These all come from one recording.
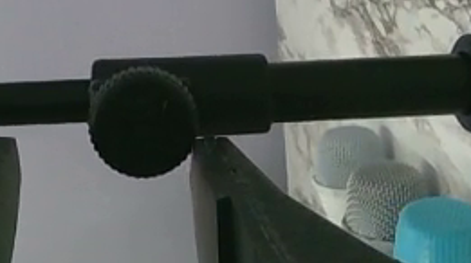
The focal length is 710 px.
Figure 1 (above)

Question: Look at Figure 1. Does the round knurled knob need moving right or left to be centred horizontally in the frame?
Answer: Right.

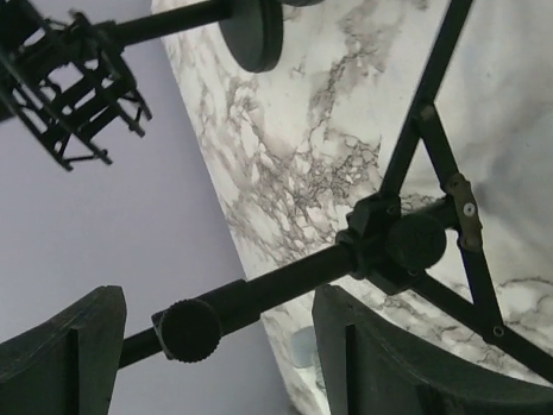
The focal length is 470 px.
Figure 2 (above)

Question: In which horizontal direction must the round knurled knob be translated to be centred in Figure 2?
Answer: Right.

